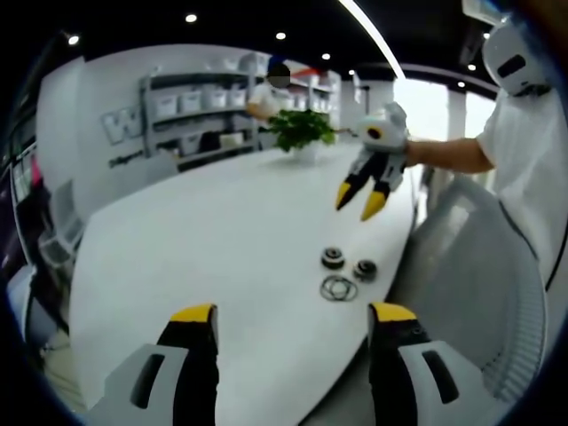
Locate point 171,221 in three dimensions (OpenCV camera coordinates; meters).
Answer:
(-0.349, 0.011, 0.485)

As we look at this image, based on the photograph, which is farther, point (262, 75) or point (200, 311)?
point (262, 75)

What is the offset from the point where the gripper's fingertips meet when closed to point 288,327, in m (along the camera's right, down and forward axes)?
(-0.004, 0.085, 0.101)

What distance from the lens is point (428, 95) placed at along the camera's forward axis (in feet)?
9.748

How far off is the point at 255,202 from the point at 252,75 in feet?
7.929

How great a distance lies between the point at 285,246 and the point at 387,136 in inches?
10.75

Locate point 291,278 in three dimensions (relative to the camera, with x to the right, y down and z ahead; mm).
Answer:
(4, 99, 297)

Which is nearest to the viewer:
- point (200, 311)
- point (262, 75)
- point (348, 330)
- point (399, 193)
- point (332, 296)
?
point (200, 311)

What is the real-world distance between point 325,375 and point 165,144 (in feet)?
9.347

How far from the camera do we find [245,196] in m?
0.610

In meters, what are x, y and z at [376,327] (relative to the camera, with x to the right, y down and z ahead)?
(0.044, 0.055, 0.076)

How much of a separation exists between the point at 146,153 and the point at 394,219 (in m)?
2.771

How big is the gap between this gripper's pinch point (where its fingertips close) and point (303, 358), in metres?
0.124

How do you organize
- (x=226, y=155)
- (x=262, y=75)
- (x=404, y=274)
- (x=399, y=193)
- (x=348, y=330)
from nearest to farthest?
(x=348, y=330), (x=404, y=274), (x=399, y=193), (x=262, y=75), (x=226, y=155)

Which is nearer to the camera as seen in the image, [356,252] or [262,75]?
[356,252]

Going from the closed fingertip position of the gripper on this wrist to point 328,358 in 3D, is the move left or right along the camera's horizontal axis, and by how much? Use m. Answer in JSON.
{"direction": "right", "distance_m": 0.043}

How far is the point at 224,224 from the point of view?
0.455 meters

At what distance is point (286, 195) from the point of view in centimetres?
60.0

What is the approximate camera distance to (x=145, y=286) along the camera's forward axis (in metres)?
0.265

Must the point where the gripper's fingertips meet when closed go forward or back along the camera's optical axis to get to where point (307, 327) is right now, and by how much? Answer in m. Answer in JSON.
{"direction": "forward", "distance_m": 0.100}

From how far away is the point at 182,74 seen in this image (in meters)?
1.471

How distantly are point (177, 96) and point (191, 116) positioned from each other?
440 mm

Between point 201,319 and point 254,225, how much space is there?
1.202 feet

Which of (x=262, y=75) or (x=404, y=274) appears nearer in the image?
(x=404, y=274)

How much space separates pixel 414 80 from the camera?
3.016m

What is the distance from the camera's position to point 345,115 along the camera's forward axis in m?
4.363

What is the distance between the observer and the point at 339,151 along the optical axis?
4.415 feet
